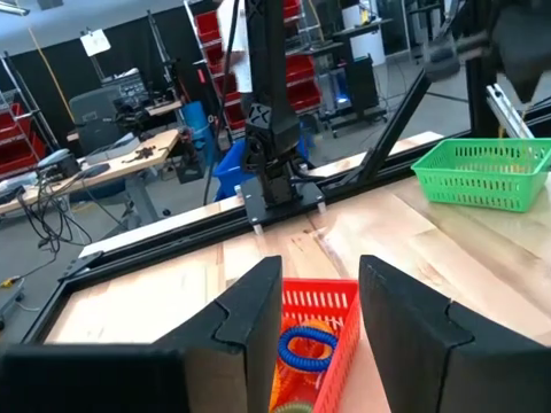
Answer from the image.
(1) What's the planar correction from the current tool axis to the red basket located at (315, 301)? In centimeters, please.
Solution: right 1.3 centimeters and down 14.2 centimeters
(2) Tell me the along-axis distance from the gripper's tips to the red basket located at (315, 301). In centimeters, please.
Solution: 19.9 centimeters
